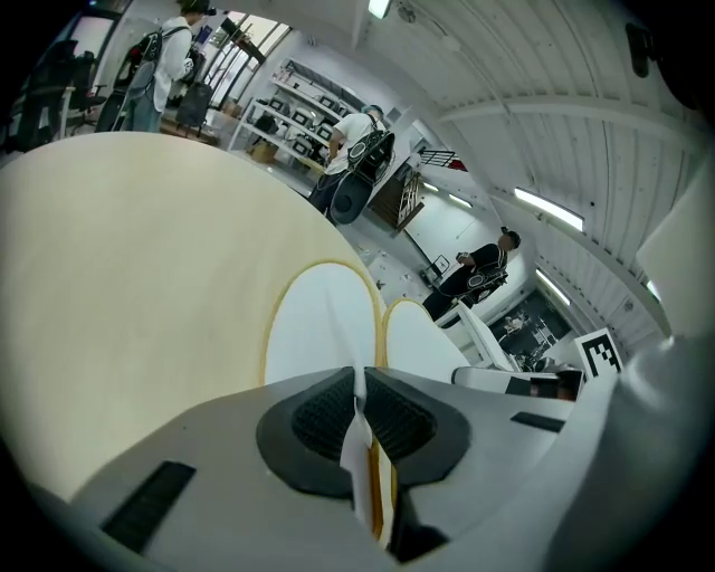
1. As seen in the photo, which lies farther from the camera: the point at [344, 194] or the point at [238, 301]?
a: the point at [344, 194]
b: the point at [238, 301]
a
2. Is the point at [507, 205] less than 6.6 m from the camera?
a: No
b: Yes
b
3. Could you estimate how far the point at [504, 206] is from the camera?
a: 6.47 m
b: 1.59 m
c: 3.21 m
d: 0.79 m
c
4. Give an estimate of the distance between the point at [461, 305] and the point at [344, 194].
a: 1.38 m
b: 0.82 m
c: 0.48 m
a
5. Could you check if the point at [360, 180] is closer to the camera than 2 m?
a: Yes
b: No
a
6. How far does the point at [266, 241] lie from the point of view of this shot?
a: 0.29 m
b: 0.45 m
a
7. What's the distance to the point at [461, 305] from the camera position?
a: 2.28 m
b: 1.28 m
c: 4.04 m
b
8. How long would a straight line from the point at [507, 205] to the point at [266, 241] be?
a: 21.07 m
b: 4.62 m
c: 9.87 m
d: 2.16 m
b
